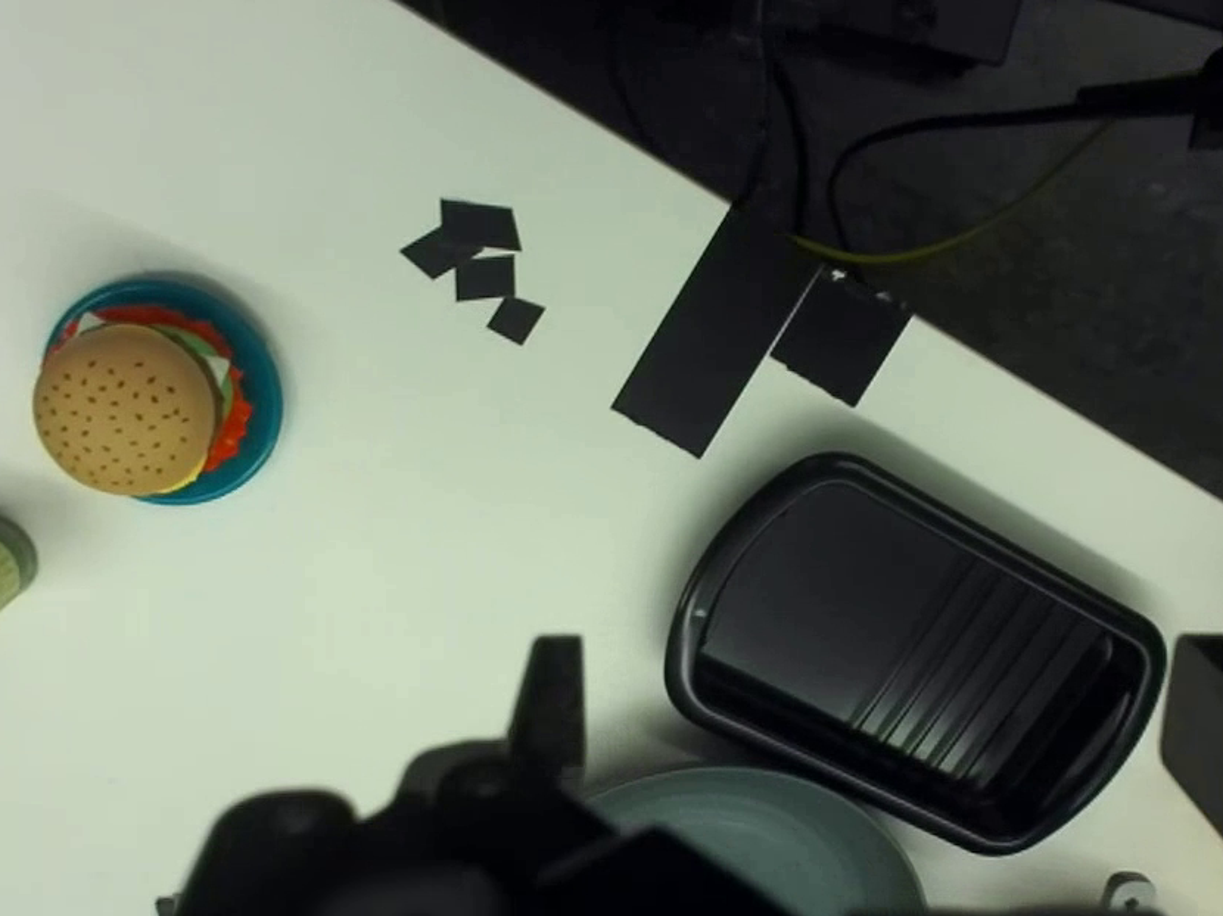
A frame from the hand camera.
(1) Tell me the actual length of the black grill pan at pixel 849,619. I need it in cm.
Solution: 23.9 centimeters
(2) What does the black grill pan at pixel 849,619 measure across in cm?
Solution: 15.0 centimeters
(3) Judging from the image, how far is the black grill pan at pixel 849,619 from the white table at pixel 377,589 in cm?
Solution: 23.4 centimeters
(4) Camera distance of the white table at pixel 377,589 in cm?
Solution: 52.4 centimeters
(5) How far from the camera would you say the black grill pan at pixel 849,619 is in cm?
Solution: 54.6 centimeters
